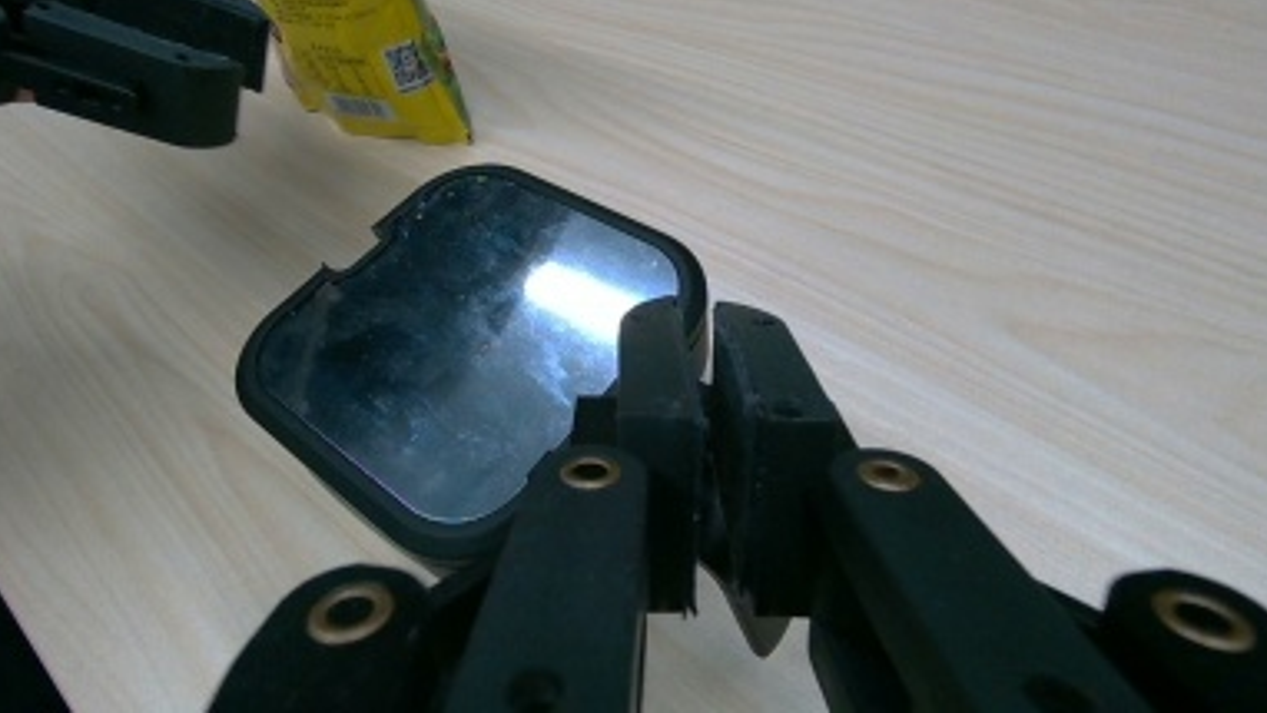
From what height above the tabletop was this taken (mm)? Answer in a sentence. The lens's height over the tabletop is 192 mm.
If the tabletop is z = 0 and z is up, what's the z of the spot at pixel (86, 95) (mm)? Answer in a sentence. The spot at pixel (86, 95) is 98 mm above the tabletop.
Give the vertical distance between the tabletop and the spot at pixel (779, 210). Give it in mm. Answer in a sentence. The spot at pixel (779, 210) is 0 mm above the tabletop.
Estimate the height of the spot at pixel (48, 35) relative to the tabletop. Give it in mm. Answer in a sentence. Measured up from the tabletop, the spot at pixel (48, 35) is at 113 mm.
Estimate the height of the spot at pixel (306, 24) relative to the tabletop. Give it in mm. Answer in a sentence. The spot at pixel (306, 24) is 59 mm above the tabletop.
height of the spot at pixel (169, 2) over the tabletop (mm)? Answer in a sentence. Relative to the tabletop, the height of the spot at pixel (169, 2) is 96 mm.
